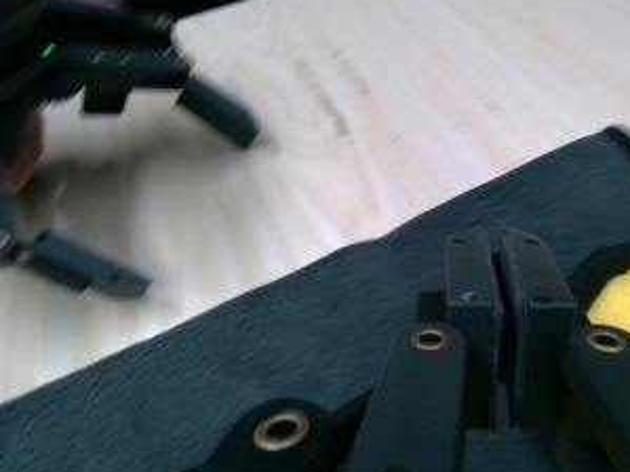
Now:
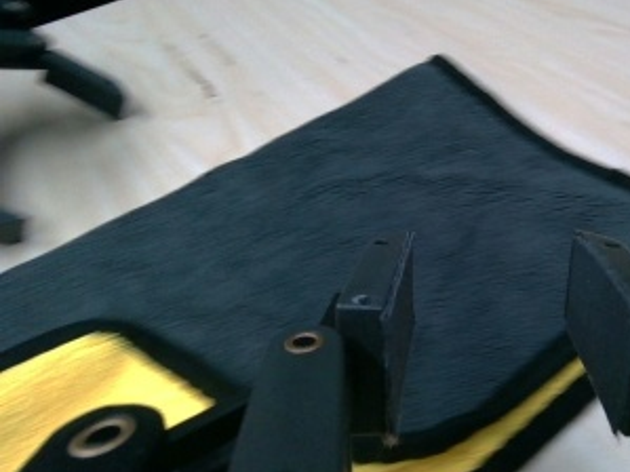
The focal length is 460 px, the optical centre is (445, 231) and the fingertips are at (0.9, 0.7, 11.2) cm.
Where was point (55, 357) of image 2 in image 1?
out of view
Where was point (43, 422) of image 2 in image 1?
out of view
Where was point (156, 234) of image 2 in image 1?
[285, 326]
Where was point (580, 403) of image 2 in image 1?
out of view
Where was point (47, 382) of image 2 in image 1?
out of view
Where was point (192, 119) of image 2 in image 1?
[323, 161]
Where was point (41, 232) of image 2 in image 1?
[159, 287]
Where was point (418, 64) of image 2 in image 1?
[592, 133]
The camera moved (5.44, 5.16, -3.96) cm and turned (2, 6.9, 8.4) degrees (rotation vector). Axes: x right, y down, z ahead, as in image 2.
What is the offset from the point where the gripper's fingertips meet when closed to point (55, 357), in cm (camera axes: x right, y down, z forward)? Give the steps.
In image 1: out of view, so can't triangulate
Depth by eye ≈ 15.2 cm
Right of the camera = (x - centre x) * depth / focal length = (55 - 445) * 15.2 / 460 = -12.9 cm
Down from the camera = (y - centre y) * depth / focal length = (357 - 231) * 15.2 / 460 = 4.2 cm
From the fingertips = (right, down, depth) - fingertips = (-12.9, 4.2, 15.2) - (0.9, 0.7, 11.2) = (-13.8, 3.5, 4.0) cm
Between the fingers? no
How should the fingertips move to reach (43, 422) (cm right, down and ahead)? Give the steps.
In image 1: out of view, so can't triangulate
Depth by eye ≈ 14.7 cm
Right of the camera ≈ -13.0 cm
Down from the camera ≈ 6.2 cm
From the fingertips = (right, down, depth) - fingertips = (-13.0, 6.2, 14.7) - (0.9, 0.7, 11.2) = (-13.9, 5.5, 3.5) cm
Between the fingers? no
